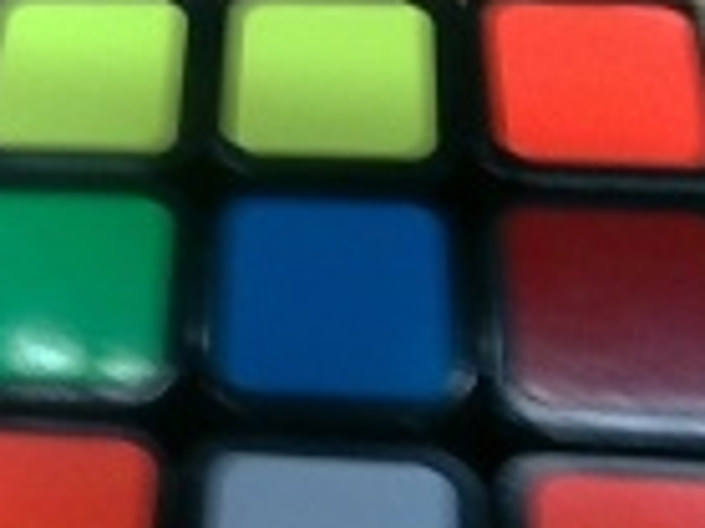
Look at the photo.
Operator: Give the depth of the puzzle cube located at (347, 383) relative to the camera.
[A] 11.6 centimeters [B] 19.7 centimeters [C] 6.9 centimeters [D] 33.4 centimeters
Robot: [C] 6.9 centimeters
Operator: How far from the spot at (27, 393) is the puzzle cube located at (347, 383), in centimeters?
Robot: 2.0 centimeters.
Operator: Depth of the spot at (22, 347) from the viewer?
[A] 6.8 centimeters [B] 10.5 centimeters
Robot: [A] 6.8 centimeters
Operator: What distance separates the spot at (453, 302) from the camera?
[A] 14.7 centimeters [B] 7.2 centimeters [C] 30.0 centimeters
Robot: [B] 7.2 centimeters
